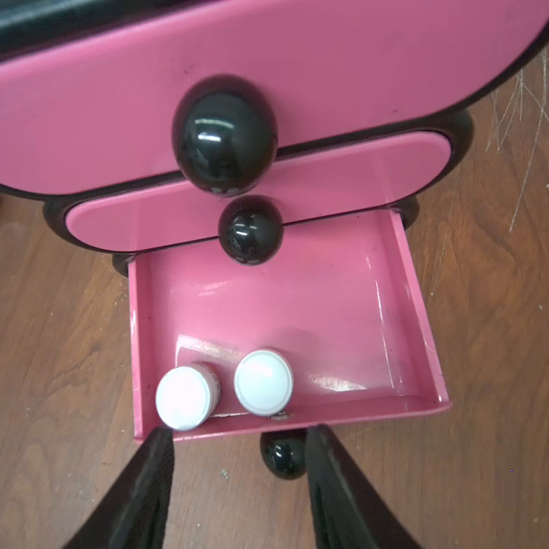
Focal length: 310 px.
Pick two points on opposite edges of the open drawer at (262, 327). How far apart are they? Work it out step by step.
Physical size ≈ 17.1 cm
Endpoints: (131, 341), (425, 310)
Apparent size = √((425 − 131)² + (341 − 310)²) = 296 px
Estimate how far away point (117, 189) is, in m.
0.121
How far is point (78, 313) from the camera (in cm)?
24.9
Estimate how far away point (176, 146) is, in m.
0.083
